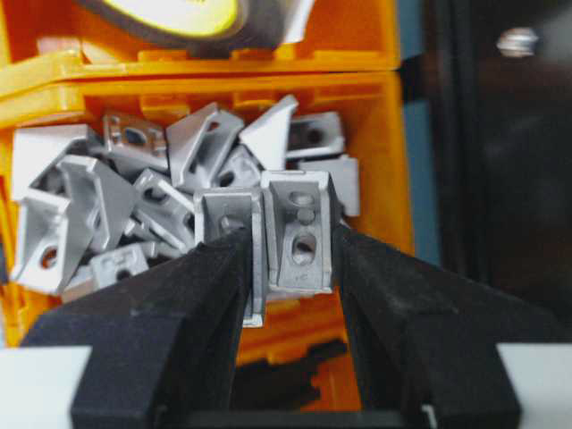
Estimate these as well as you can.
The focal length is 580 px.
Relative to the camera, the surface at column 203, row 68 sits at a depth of 20.9 centimeters.
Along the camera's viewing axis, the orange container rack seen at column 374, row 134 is 25.8 centimeters out.
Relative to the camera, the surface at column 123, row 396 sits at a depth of 7.8 centimeters.
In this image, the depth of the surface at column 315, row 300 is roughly 25.1 centimeters.
